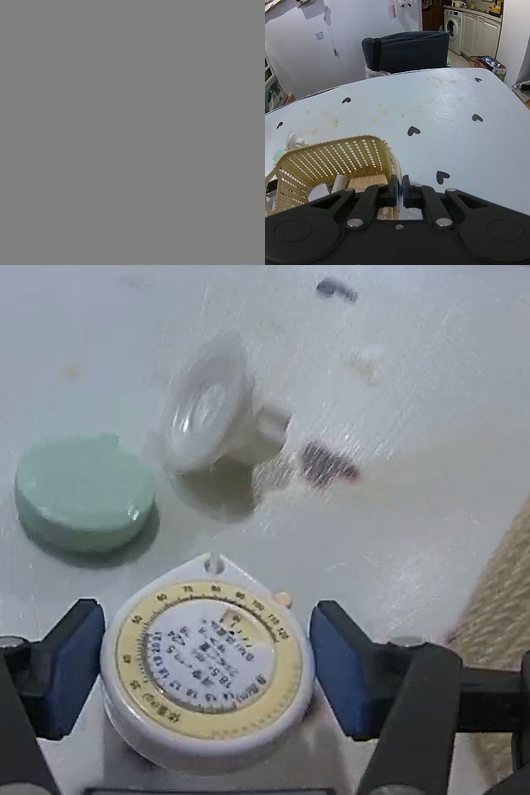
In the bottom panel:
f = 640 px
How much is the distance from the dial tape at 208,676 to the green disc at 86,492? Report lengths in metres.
It comes to 0.107 metres.

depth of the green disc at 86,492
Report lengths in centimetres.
Its depth is about 22.1 centimetres.

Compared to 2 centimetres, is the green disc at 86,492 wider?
yes

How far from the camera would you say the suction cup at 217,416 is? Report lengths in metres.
0.239 metres from the camera.

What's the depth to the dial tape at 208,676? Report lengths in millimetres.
Around 129 millimetres.

